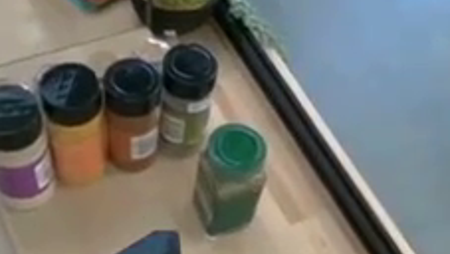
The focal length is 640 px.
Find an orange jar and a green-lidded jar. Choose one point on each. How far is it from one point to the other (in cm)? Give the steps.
Orange jar: at (68, 86), depth ≈ 47.4 cm
Green-lidded jar: at (232, 163), depth ≈ 47.1 cm
Gap across the image ≈ 13.5 cm
Depth gap = 47.4 - 47.1 = 0.3 cm
Total distance = √(gap across the image² + depth gap²) = √(13.5² + 0.3²) = 13.5 cm
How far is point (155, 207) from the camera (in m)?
0.56
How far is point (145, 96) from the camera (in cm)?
48.9
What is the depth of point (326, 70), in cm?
182.9
